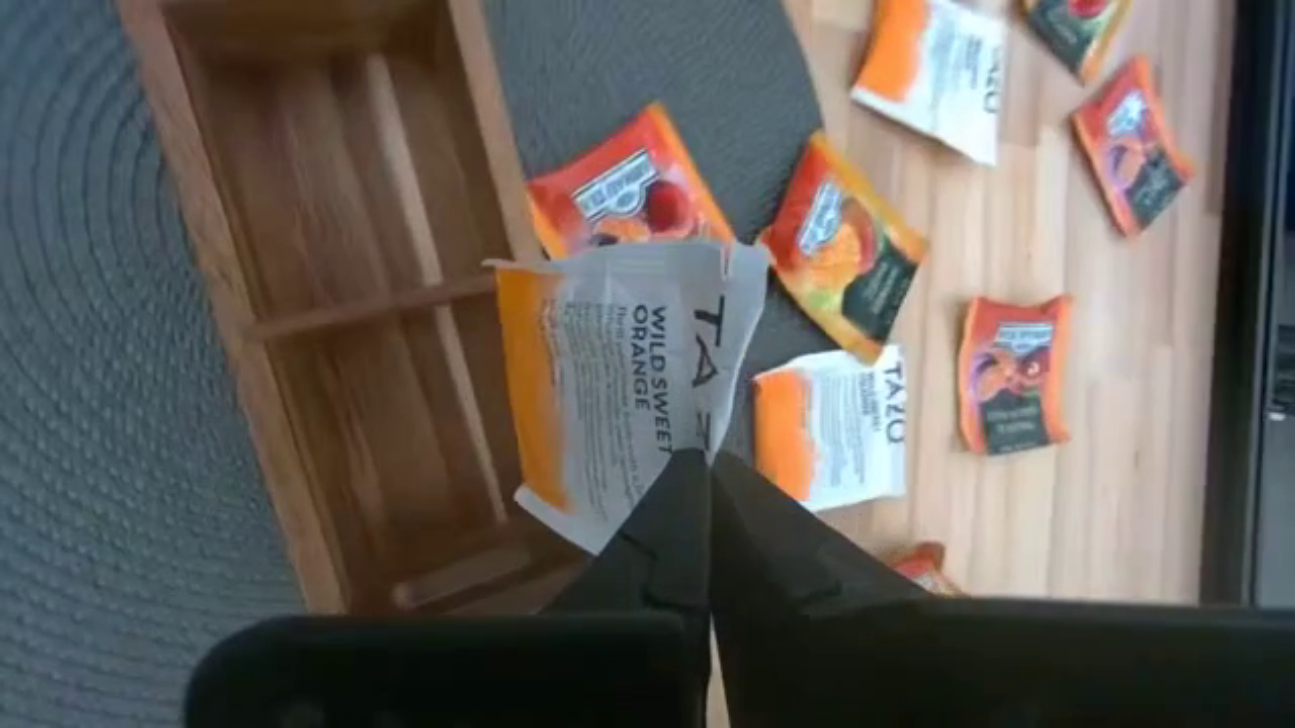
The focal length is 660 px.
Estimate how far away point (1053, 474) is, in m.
0.331
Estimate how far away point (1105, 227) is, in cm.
34.1
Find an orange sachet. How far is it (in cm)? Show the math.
Position in the image: (1014, 352)
Edges: (1013, 306), (1013, 451)
Span in the image = 451 - 306 = 145 px
True span ≈ 7.0 cm
Distance from the camera = focal length × true span / span in the image = 660 × 7.0 / 145 = 31.9 cm
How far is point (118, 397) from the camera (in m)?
0.182
